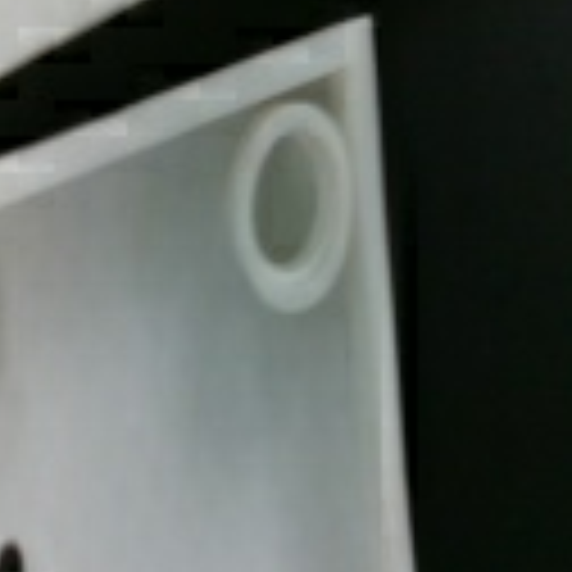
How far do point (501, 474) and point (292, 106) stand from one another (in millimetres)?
116

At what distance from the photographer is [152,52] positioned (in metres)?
0.21

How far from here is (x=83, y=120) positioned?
209 millimetres

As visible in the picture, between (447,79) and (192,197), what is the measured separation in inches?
3.49

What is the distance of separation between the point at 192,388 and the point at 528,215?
0.12 meters

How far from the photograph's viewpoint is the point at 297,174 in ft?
0.69

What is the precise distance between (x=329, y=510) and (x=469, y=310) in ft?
0.21

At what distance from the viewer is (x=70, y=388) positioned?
0.719 feet

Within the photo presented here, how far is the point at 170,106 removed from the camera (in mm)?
203

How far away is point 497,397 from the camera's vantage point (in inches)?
10.09

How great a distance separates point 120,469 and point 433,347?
107 millimetres

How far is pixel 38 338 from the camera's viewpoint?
8.47 inches

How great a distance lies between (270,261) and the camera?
0.719 feet

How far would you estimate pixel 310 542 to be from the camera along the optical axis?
0.796 ft

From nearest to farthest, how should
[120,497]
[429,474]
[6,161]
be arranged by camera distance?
[6,161] < [120,497] < [429,474]

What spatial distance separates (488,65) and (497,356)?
5.8cm

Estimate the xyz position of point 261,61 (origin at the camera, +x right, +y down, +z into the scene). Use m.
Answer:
(-0.007, -0.036, 0.204)

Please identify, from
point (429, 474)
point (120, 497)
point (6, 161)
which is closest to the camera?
point (6, 161)

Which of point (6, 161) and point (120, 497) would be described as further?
point (120, 497)

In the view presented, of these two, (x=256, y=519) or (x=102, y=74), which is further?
(x=256, y=519)

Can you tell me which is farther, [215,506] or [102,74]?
[215,506]

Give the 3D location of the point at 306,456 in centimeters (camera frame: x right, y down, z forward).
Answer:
(0.7, 3.2, 24.0)

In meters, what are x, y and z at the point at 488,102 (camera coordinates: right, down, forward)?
(0.069, -0.035, 0.245)
